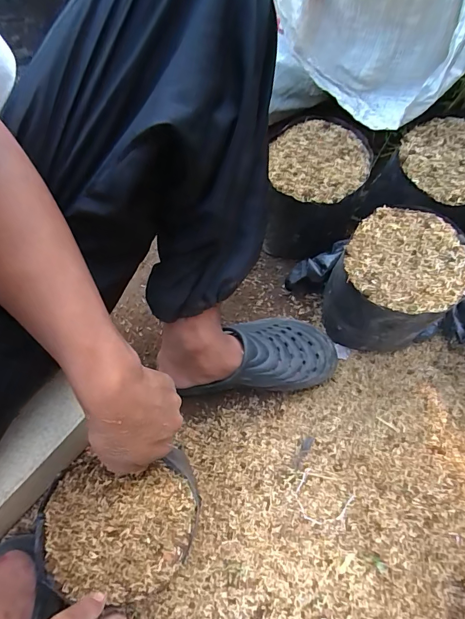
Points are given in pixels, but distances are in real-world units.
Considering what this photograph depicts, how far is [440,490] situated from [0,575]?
54.4 cm

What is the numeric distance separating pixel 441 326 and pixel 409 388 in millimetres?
115

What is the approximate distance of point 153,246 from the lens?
68.7cm

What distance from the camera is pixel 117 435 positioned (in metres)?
0.31

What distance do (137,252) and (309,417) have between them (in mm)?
364

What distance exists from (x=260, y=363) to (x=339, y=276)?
161 mm

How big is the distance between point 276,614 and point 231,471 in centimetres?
17.3

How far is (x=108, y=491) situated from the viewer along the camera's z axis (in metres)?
0.38

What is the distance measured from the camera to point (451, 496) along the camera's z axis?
47.1cm

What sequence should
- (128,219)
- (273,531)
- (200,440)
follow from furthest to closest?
(200,440), (273,531), (128,219)

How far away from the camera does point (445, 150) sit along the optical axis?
582 mm

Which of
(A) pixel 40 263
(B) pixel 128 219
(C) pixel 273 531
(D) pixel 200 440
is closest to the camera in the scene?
(A) pixel 40 263

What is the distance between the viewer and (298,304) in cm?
65.8

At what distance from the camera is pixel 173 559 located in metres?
0.38

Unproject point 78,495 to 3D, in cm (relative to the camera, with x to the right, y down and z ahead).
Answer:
(-15.6, 18.9, 37.6)

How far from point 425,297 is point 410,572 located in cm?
34.0

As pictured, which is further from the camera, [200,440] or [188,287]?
[200,440]

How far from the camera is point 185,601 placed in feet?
1.52

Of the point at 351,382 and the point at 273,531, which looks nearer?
the point at 273,531

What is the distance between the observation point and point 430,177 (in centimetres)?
56.0

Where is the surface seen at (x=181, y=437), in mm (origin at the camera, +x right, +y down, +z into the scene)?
(-77, 197, 569)

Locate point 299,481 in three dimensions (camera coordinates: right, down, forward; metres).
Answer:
(0.095, 0.243, 0.522)

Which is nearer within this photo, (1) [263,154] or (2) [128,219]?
(2) [128,219]
